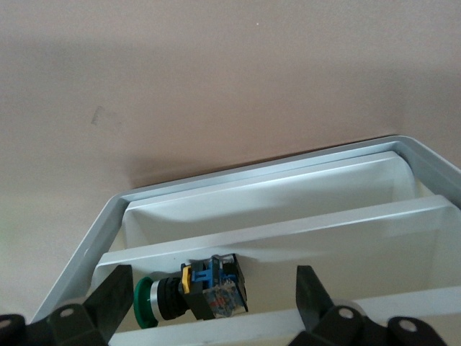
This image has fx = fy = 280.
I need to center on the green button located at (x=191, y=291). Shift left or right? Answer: Left for the green button located at (x=191, y=291).
